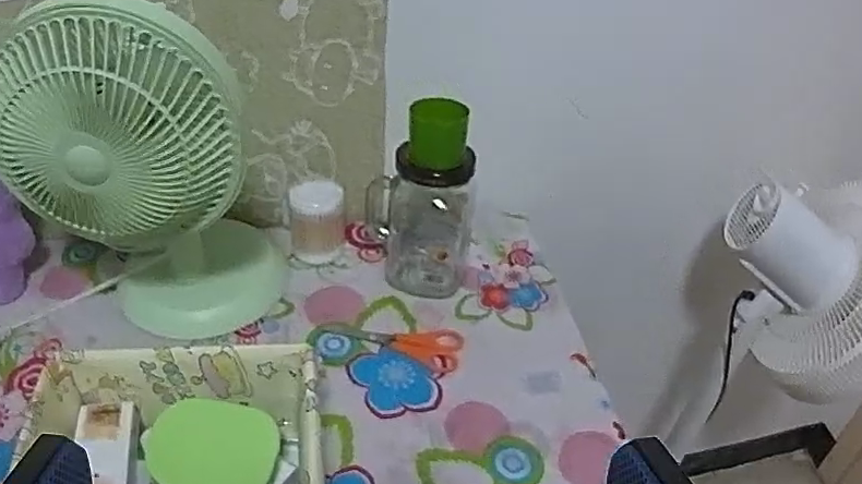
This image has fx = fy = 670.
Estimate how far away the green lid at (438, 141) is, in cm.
58.6
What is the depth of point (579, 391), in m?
0.551
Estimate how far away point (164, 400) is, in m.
0.480
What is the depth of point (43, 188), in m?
0.468
